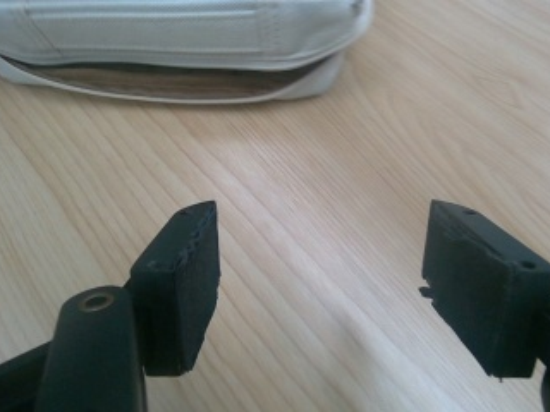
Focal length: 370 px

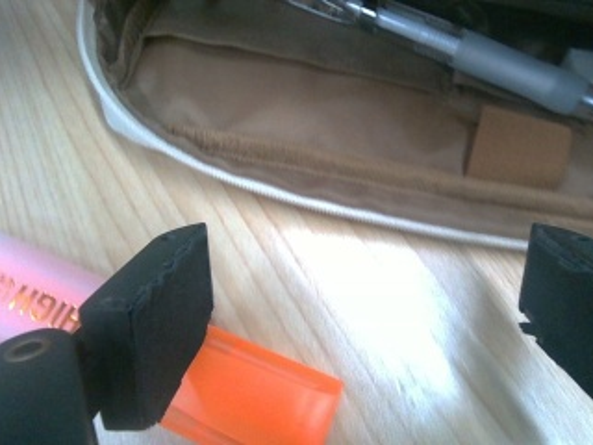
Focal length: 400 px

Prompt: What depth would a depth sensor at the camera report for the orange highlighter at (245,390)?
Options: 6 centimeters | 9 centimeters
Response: 9 centimeters

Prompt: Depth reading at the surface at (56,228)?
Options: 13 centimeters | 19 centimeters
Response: 13 centimeters

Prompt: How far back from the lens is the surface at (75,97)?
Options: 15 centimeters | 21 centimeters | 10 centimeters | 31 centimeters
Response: 15 centimeters

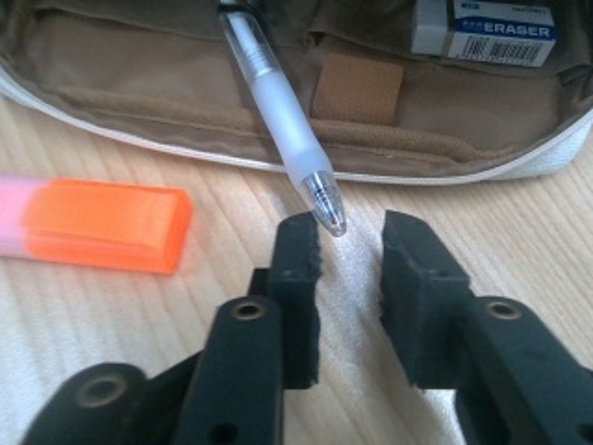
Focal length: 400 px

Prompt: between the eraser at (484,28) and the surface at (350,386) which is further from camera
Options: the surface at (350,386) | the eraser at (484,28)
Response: the eraser at (484,28)

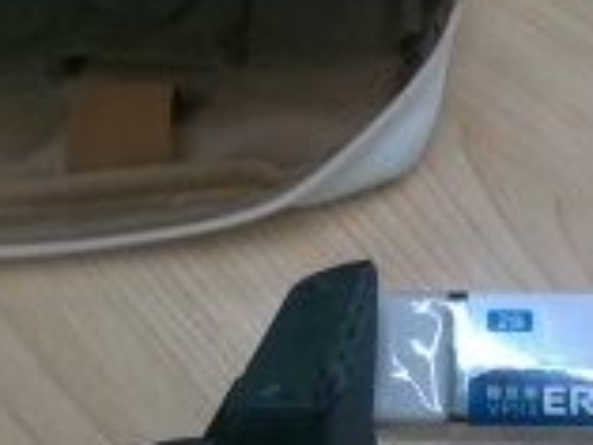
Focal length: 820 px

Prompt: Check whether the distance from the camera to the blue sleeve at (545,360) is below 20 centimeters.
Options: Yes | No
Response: Yes

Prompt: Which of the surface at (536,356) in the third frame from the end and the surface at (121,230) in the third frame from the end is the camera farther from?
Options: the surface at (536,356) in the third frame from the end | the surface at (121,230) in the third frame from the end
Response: the surface at (121,230) in the third frame from the end

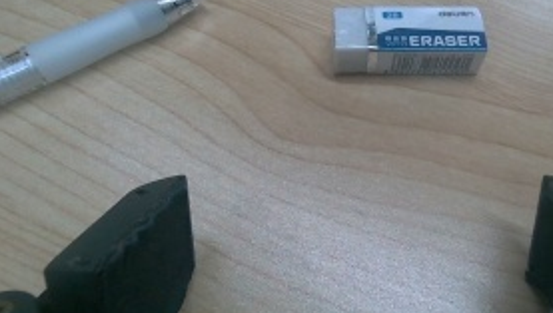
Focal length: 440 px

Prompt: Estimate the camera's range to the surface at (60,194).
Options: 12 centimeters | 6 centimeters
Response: 12 centimeters

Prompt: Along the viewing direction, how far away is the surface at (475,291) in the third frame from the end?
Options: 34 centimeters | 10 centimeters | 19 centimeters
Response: 10 centimeters

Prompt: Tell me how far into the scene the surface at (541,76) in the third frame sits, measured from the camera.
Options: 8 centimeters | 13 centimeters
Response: 13 centimeters

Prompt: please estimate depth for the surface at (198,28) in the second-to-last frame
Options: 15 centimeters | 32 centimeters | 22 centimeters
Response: 22 centimeters

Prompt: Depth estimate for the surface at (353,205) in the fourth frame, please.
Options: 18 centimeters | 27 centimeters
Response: 18 centimeters

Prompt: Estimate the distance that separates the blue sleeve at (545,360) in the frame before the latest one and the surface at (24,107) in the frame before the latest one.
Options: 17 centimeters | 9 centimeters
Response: 17 centimeters

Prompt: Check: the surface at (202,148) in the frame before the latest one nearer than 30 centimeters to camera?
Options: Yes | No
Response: Yes

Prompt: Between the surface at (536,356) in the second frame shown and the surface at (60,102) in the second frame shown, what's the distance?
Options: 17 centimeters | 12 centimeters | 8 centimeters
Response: 17 centimeters

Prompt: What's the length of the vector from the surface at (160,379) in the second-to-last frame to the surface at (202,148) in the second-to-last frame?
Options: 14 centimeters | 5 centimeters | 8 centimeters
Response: 5 centimeters

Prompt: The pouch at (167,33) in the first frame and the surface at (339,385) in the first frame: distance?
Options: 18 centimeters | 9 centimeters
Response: 18 centimeters

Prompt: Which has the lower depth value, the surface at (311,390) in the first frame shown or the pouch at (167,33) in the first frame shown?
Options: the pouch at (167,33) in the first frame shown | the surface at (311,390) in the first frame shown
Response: the surface at (311,390) in the first frame shown

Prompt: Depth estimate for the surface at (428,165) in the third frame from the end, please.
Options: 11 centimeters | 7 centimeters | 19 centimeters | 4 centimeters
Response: 11 centimeters

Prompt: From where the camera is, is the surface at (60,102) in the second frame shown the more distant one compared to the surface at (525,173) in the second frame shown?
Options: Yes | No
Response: Yes

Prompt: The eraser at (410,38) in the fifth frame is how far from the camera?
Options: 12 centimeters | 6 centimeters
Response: 12 centimeters

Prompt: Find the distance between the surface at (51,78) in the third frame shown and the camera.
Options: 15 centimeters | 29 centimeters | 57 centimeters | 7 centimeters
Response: 15 centimeters

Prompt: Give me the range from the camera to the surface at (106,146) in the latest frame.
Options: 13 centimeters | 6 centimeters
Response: 13 centimeters

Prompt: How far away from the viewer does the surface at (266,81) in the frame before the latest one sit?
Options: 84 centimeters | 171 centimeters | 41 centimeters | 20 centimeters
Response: 20 centimeters

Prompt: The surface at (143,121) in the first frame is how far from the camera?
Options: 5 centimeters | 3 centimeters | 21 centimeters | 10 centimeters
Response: 21 centimeters

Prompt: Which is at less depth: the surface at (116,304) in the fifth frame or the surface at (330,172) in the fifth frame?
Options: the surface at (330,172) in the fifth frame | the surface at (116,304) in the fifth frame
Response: the surface at (116,304) in the fifth frame

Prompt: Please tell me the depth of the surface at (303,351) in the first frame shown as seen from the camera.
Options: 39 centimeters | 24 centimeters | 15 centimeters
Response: 15 centimeters

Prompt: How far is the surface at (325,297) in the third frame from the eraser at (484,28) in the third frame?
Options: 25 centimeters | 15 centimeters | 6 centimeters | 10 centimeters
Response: 10 centimeters

